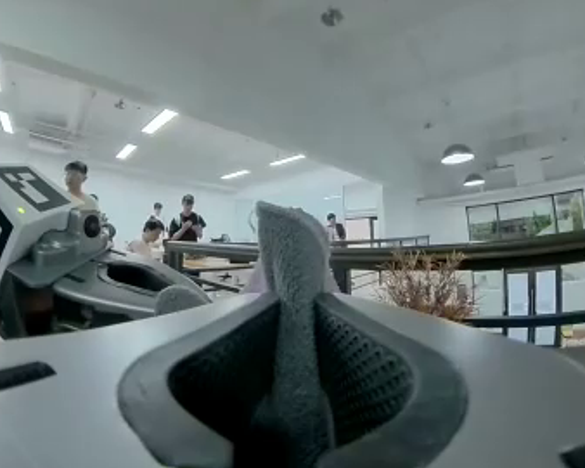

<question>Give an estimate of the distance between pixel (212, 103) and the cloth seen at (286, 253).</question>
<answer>8.6 feet</answer>
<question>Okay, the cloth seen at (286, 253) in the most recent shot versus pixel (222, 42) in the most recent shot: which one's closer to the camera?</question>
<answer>The cloth seen at (286, 253) in the most recent shot</answer>
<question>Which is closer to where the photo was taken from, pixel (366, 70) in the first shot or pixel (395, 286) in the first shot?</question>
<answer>Pixel (395, 286) in the first shot</answer>
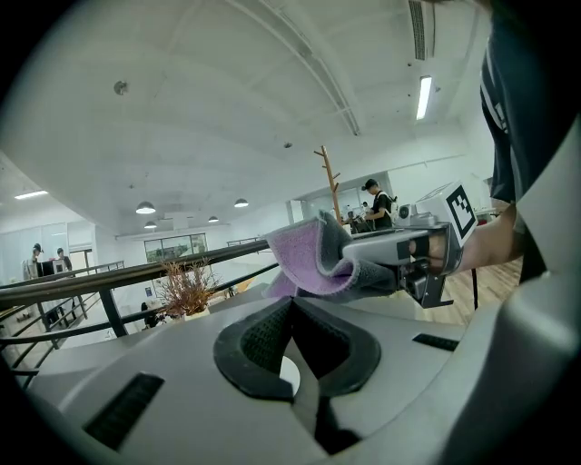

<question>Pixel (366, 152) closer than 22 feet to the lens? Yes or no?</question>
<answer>Yes</answer>
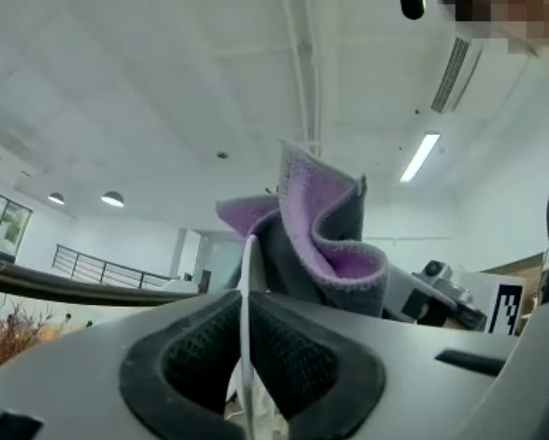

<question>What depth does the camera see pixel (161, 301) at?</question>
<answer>3.3 feet</answer>
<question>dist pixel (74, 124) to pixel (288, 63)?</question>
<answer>14.9 feet</answer>
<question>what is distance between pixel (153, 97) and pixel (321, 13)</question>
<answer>9.1 feet</answer>
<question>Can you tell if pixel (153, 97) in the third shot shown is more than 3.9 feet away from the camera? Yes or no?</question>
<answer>Yes</answer>
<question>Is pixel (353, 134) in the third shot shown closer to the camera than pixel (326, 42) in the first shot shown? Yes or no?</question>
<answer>No</answer>
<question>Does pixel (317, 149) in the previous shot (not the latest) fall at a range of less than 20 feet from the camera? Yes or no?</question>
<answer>Yes</answer>
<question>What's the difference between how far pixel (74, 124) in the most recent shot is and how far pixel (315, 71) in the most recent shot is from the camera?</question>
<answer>3.3 feet</answer>
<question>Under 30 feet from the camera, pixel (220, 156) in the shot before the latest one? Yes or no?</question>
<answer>Yes</answer>
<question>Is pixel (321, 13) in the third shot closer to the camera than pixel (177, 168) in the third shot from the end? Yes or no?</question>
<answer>Yes</answer>
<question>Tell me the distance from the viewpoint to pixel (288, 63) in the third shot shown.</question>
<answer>7.4 feet</answer>
